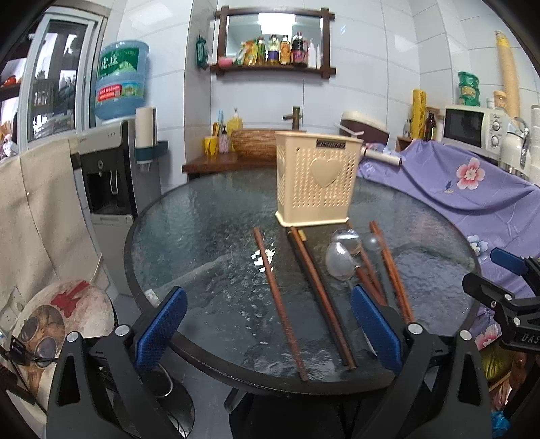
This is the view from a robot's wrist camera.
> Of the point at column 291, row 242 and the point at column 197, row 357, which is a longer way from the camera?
the point at column 291, row 242
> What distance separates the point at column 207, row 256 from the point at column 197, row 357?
approximately 15.4 centimetres
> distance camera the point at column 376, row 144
approximately 93.7 centimetres
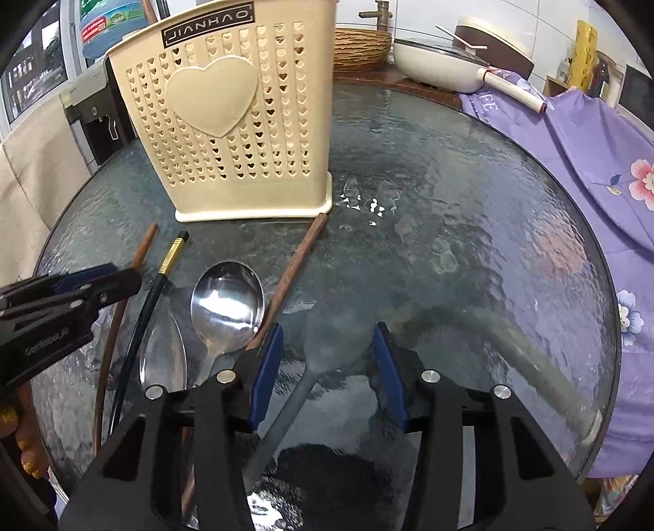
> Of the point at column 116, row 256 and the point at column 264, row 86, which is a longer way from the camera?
the point at column 116, row 256
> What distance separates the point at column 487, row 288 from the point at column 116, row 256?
approximately 30.3 centimetres
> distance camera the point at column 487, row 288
approximately 15.0 centimetres
